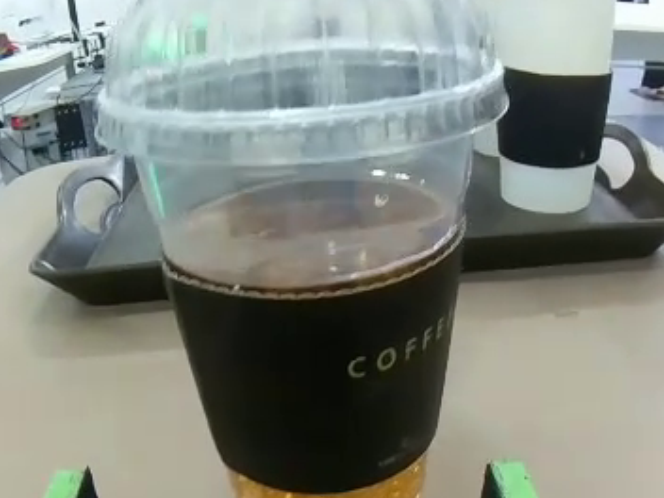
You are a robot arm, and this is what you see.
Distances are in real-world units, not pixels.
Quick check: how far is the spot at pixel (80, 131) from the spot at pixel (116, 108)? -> About 234.2 centimeters.
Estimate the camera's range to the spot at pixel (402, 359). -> About 15.2 centimeters.
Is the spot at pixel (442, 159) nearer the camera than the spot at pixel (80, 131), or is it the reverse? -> The spot at pixel (442, 159).
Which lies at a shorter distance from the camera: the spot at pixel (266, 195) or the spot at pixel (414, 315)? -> The spot at pixel (266, 195).
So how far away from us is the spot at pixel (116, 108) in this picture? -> About 12.9 centimeters.
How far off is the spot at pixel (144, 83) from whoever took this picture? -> About 12.4 centimeters.
